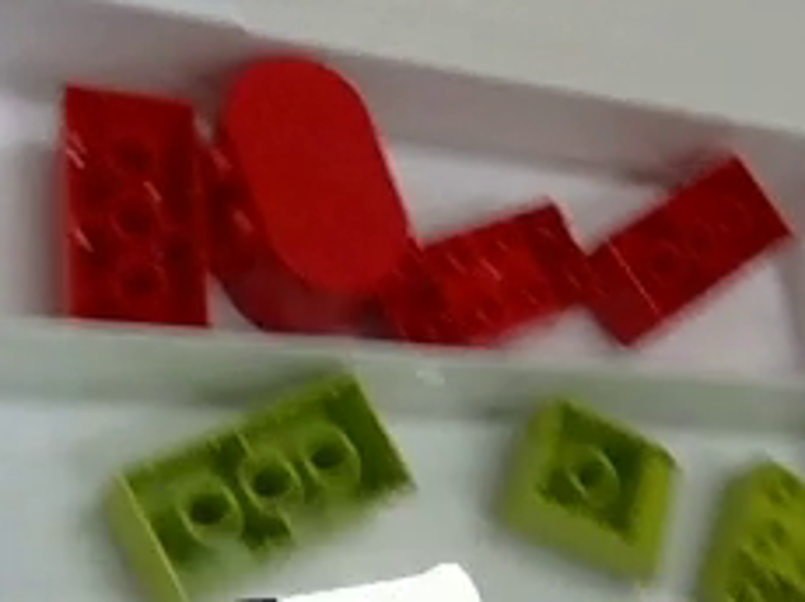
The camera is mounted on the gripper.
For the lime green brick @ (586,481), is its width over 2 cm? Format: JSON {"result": true}
